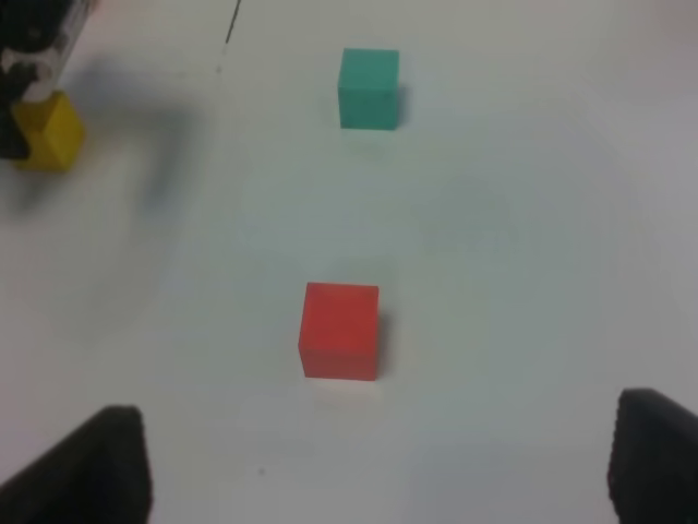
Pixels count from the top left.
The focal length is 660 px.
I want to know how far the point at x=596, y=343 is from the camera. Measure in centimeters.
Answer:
38.9 centimeters.
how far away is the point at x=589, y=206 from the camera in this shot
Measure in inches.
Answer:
17.6 inches.
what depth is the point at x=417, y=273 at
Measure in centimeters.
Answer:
42.0 centimeters from the camera.
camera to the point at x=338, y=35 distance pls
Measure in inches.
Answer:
About 22.0 inches.
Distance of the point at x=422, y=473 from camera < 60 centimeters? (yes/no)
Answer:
yes
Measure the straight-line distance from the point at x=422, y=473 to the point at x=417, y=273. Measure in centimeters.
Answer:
About 12.6 centimeters.
